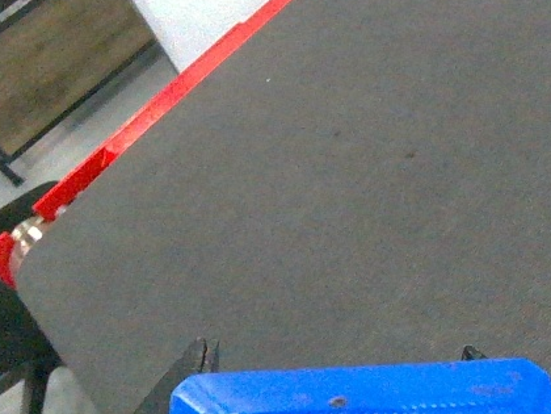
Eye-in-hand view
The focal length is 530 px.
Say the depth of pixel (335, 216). It's 37.1 cm away.
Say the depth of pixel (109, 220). It's 50.0 cm away.
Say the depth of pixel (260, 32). It's 61.3 cm away.
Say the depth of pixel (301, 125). It's 46.2 cm away.
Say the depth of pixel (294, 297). It's 34.0 cm away.
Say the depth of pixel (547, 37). It's 40.7 cm away.
